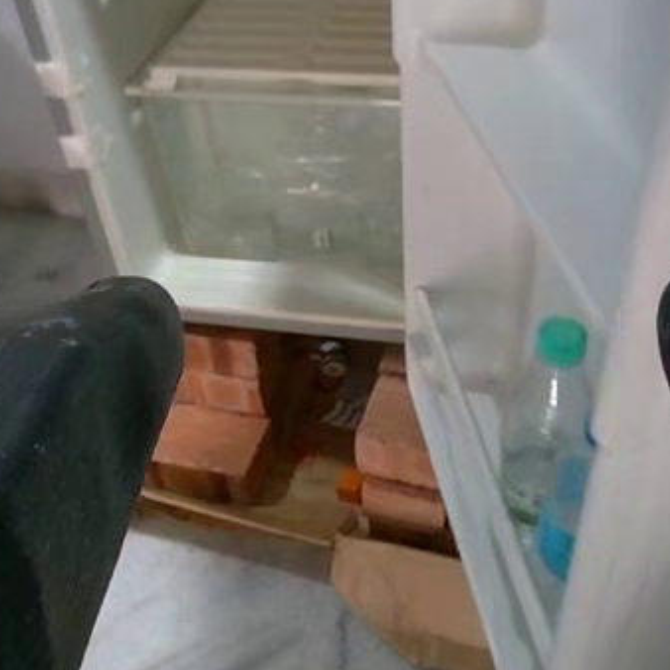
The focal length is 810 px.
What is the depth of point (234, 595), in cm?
90.4
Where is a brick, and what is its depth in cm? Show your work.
Position in the image: (211, 452)
Endpoints: (202, 498), (219, 413)
Span in the image = √((219 − 202)² + (498 − 413)²) = 87 px
True span ≈ 10.4 cm
Distance = focal length × true span ÷ span in the image = 810 × 10.4 ÷ 87 = 96.8 cm
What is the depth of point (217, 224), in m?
0.965
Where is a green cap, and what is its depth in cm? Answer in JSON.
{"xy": [558, 355], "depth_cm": 46.8}
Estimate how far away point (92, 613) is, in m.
0.078
